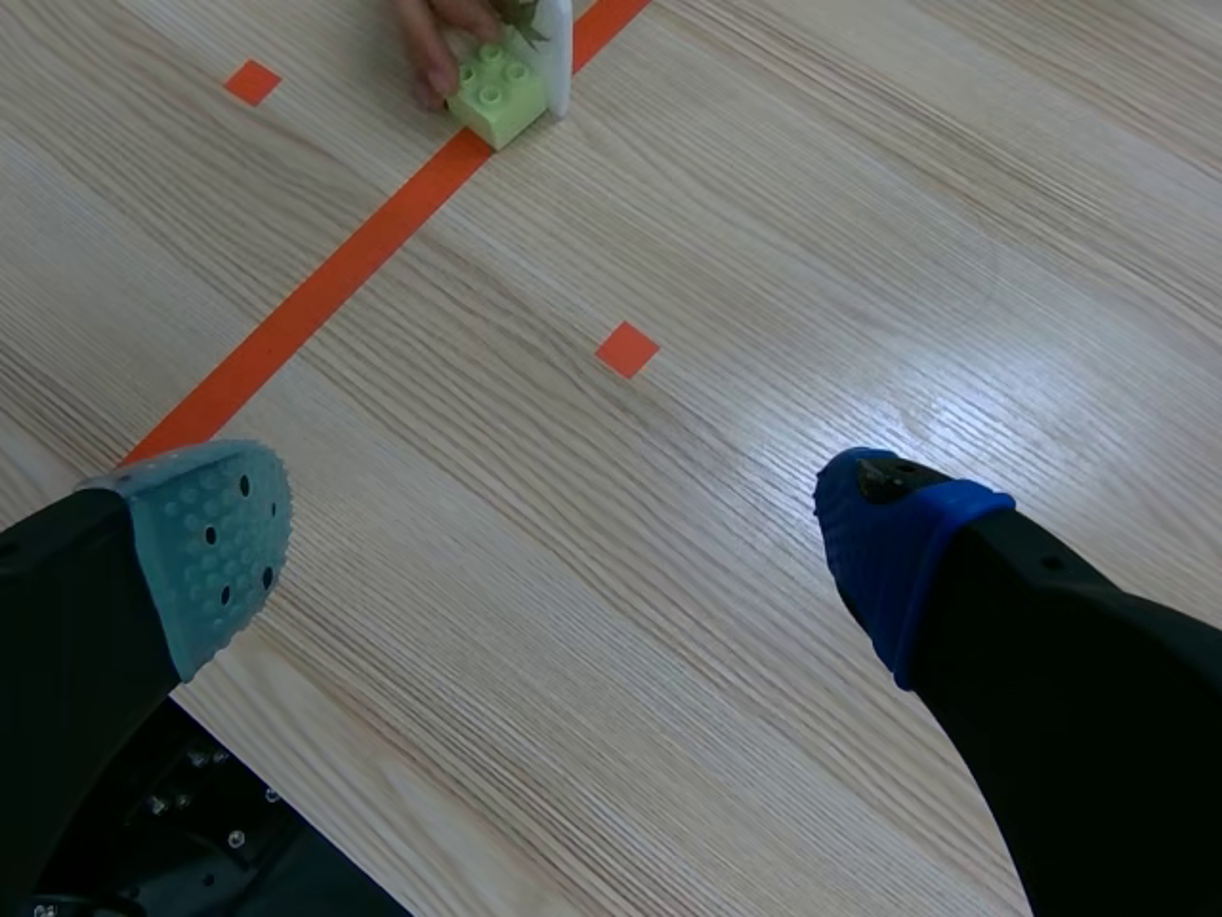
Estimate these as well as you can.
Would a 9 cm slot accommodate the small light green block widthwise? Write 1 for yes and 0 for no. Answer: 1
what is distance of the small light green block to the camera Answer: 32.1 cm
